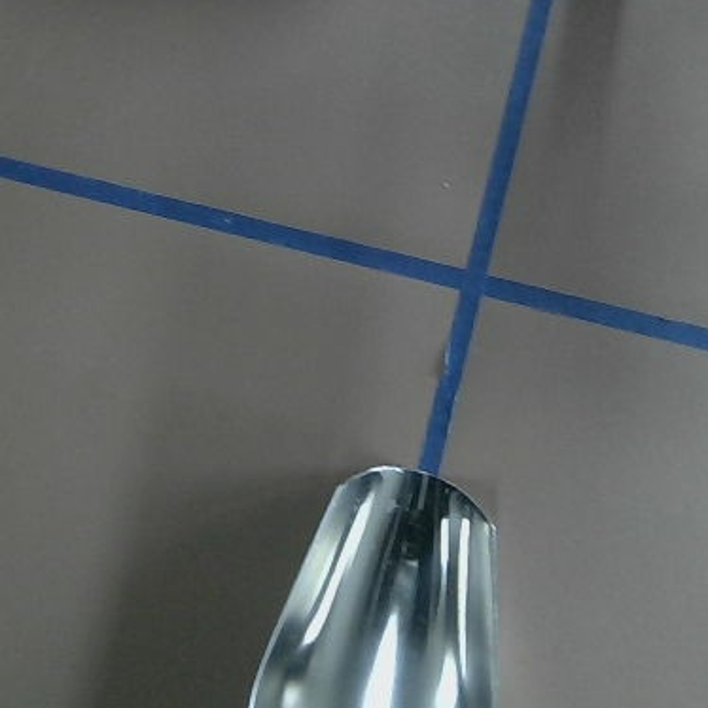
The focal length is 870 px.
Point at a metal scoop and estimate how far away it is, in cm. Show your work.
Pixel: (375, 676)
Endpoints: (281, 617), (495, 617)
Span in the image = 495 − 281 = 214 px
True span ≈ 9.1 cm
Depth = focal length × true span / span in the image = 870 × 9.1 / 214 = 37.0 cm
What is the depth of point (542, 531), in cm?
39.0
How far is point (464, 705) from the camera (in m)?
0.361
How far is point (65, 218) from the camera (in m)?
0.413
